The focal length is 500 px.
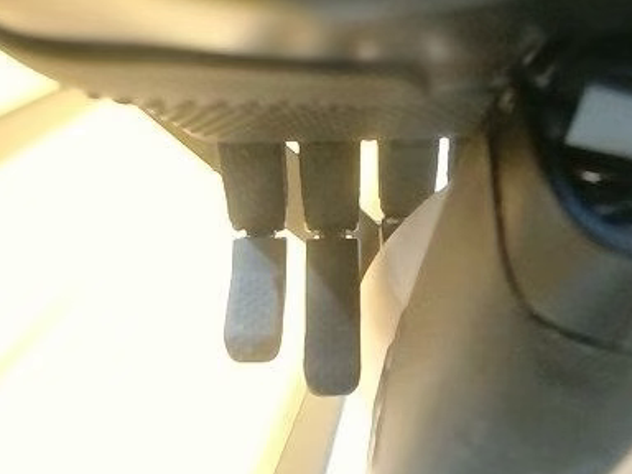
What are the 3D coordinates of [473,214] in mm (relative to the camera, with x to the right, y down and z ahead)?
(20, -3, 61)

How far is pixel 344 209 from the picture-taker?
135 mm

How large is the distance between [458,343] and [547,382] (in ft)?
0.040

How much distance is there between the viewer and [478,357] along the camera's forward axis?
6.3 centimetres

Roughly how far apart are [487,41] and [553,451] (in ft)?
0.177

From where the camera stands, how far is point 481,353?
0.062 m

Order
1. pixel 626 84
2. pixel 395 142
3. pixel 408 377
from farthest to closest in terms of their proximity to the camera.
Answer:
pixel 395 142 → pixel 408 377 → pixel 626 84

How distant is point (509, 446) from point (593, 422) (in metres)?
0.013

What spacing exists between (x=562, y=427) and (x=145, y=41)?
6.7cm

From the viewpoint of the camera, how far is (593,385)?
56 mm

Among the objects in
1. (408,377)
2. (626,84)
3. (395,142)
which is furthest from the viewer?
(395,142)

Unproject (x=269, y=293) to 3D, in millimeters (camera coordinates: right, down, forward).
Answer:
(-12, 16, 135)

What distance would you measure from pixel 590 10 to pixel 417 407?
5.8cm

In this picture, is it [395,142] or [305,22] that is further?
[395,142]

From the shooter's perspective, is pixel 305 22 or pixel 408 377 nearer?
pixel 305 22

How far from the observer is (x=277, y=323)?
0.431 feet

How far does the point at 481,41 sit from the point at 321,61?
17 millimetres

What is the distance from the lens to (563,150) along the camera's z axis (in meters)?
0.050

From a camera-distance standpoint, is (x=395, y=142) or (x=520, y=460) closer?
(x=520, y=460)

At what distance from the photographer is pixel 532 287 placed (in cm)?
5.3

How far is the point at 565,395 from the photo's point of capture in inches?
2.30

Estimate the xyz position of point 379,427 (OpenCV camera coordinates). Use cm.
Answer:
(1.2, 3.5, 8.9)

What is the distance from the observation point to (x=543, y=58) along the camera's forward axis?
5.1 centimetres
